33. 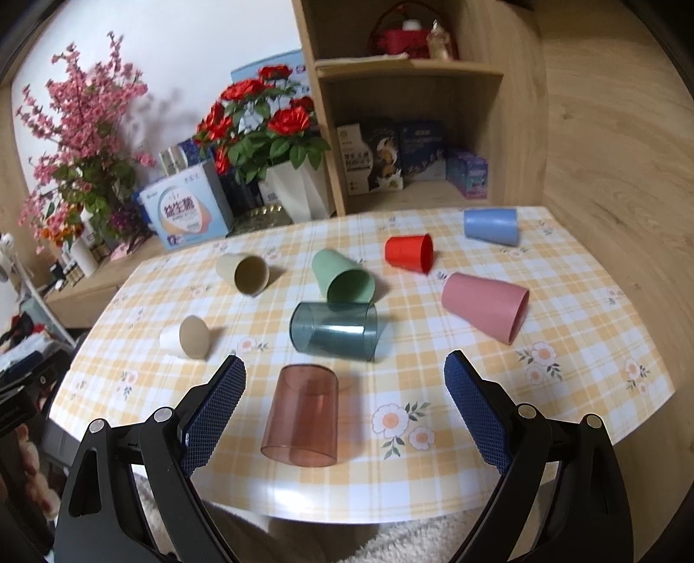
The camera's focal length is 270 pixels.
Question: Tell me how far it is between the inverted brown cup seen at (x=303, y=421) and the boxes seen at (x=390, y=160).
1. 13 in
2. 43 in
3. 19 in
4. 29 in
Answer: 4.

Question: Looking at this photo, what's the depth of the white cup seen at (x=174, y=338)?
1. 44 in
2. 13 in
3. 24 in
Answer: 2.

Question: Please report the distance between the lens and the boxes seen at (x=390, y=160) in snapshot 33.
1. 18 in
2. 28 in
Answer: 2.

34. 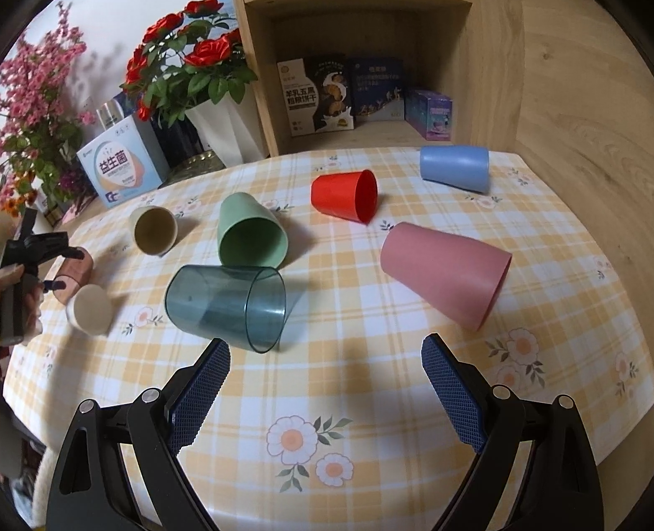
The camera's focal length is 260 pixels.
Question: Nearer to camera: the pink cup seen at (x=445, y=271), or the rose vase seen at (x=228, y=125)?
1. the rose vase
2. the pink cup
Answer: 2.

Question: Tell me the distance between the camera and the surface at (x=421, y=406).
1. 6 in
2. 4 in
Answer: 1.

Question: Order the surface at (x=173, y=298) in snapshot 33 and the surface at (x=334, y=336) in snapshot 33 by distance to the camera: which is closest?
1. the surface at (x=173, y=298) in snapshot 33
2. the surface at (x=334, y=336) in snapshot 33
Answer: 2.

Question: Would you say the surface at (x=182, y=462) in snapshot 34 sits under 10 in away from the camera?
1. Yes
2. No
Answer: 1.

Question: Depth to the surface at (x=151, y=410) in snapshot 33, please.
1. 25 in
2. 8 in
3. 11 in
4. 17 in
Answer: 3.

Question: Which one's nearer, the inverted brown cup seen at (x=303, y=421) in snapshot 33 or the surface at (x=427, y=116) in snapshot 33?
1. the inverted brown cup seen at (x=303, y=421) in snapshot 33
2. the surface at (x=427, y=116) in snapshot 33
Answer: 1.

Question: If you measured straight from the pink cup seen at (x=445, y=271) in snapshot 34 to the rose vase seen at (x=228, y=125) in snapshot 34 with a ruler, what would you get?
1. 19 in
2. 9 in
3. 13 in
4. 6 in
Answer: 1.

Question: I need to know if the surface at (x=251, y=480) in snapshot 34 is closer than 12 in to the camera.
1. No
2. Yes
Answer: 2.

